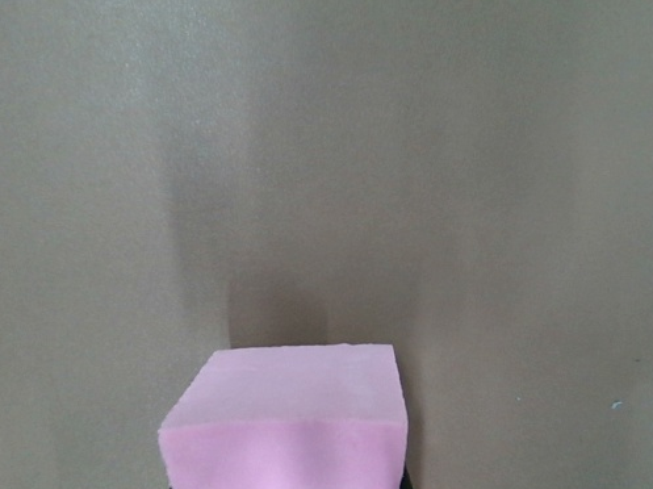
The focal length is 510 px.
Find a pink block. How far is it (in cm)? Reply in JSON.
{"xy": [283, 441], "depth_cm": 12.6}
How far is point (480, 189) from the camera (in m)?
0.185
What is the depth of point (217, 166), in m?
0.181
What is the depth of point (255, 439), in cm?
12.6
